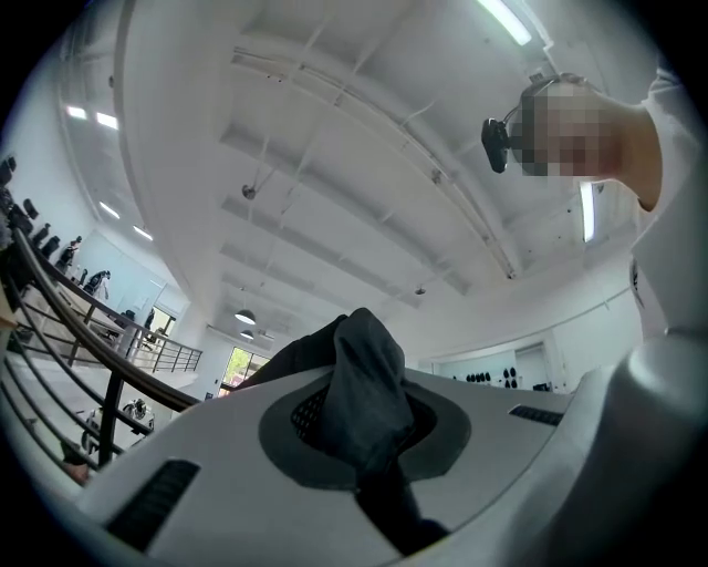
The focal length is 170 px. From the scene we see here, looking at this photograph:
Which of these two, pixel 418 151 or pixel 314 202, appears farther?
pixel 314 202

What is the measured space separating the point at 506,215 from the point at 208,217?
524.5 cm

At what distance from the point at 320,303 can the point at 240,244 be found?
284.6 cm

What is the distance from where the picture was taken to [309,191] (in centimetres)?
238.0

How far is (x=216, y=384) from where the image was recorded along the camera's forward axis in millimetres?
4534

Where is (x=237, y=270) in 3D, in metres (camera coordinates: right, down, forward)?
(-3.450, -0.313, 4.272)

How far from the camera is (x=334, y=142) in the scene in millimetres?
1728

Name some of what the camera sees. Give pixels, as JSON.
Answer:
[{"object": "clothing", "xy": [365, 387]}]

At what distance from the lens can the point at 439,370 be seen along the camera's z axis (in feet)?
16.69

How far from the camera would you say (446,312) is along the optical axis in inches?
165.48

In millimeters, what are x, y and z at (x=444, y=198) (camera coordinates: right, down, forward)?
(1264, -1184, 2085)

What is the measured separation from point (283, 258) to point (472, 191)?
13.049ft

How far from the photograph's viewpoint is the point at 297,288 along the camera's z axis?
451.7 cm

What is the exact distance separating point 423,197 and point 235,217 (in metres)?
3.58

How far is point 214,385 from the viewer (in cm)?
446.2

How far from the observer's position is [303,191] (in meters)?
2.45

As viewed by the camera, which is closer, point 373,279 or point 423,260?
point 423,260

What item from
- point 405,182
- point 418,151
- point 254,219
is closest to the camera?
point 418,151
